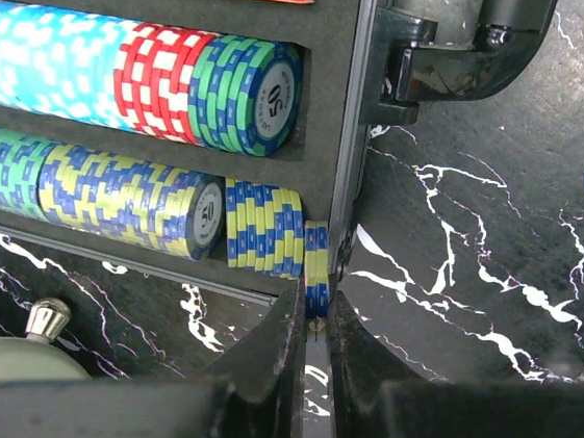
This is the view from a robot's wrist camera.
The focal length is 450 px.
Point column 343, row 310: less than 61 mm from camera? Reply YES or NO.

NO

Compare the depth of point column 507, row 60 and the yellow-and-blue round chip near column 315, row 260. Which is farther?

Of the two, point column 507, row 60 and the yellow-and-blue round chip near column 315, row 260, the farther is point column 507, row 60.

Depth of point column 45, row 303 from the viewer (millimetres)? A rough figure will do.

Point column 45, row 303 lies at roughly 313 mm from the camera.

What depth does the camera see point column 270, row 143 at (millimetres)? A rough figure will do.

Point column 270, row 143 has a depth from the camera of 165 mm.

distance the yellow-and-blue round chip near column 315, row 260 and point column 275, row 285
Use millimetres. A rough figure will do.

The yellow-and-blue round chip near column 315, row 260 and point column 275, row 285 sit about 63 mm from each other.

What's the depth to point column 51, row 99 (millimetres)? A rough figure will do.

The scene depth at point column 51, row 99 is 167 mm.

